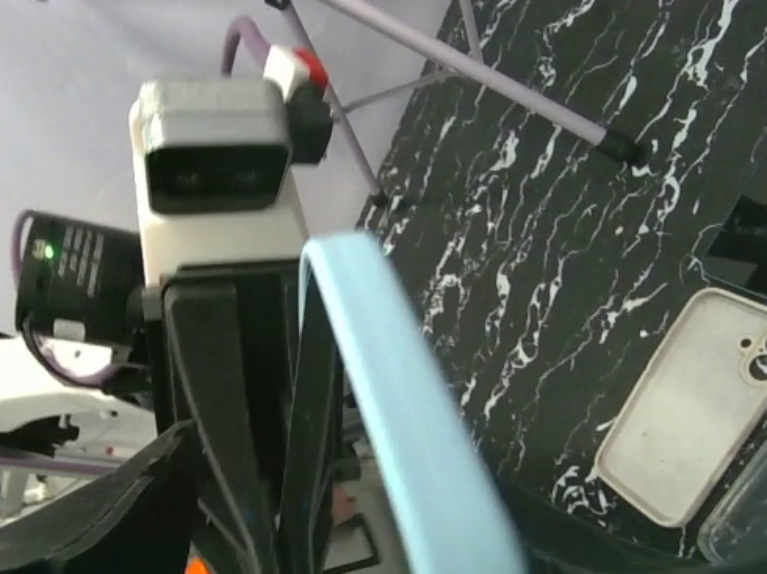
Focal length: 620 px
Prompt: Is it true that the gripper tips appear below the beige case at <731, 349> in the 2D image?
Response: yes

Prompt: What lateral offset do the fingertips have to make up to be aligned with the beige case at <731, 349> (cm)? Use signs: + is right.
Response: 27.2

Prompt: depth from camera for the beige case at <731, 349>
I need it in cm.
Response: 38.9

